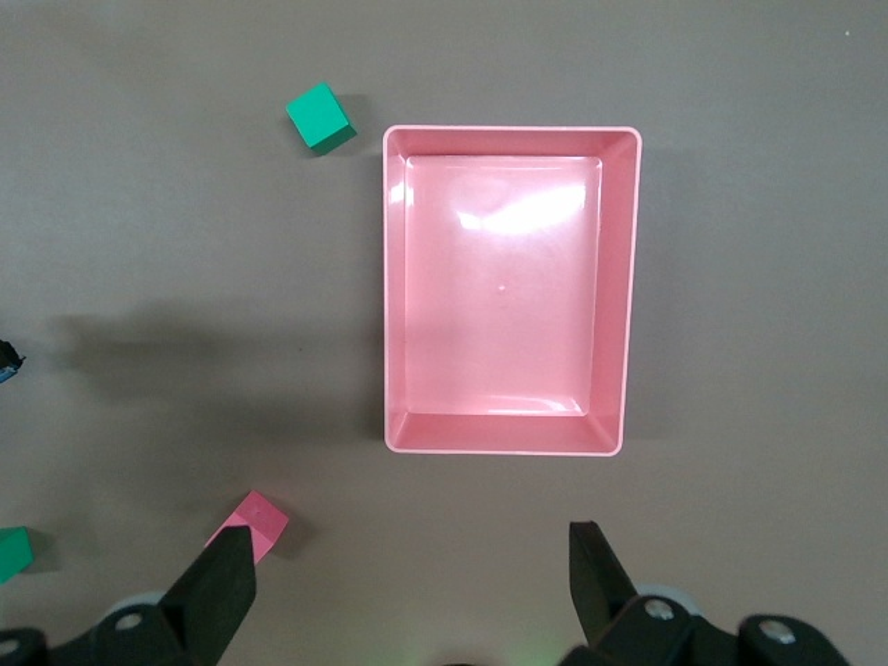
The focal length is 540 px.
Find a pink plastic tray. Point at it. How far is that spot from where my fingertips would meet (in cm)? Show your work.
Where the fingertips would meet: pixel (411, 530), depth ≈ 16.4 cm
Pink plastic tray: pixel (396, 292), depth ≈ 57.1 cm
Forward = object depth - fingertip depth = 57.1 - 16.4 = 40.7 cm
Right of the fingertips ≈ -4.3 cm
Down from the fingertips ≈ -10.6 cm
Straight-line distance = √(forward² + right² + down²) = √(40.7² + (-4.3)² + (-10.6)²) = 42.3 cm
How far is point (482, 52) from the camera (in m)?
0.58
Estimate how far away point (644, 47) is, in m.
0.57
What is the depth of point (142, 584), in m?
0.69
